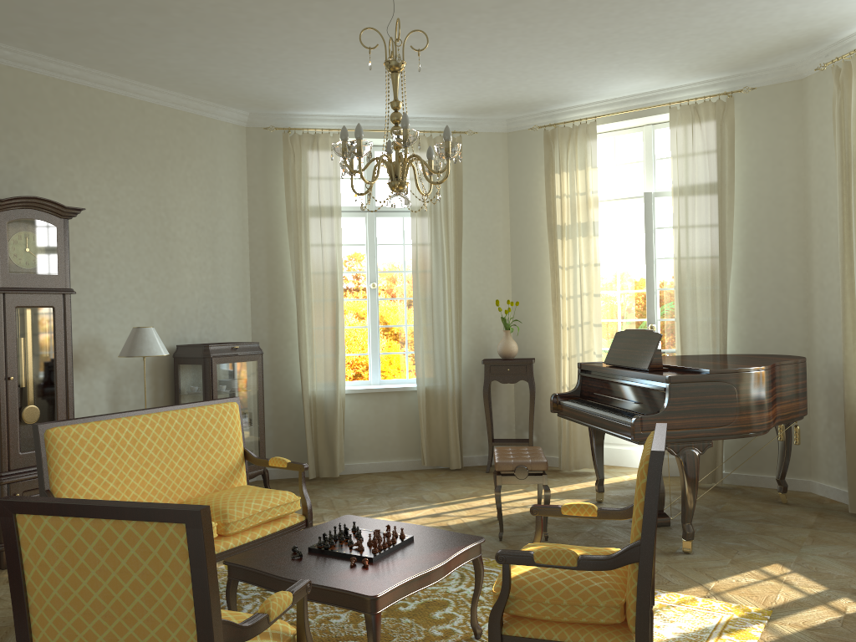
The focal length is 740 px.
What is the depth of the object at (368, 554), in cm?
351.9
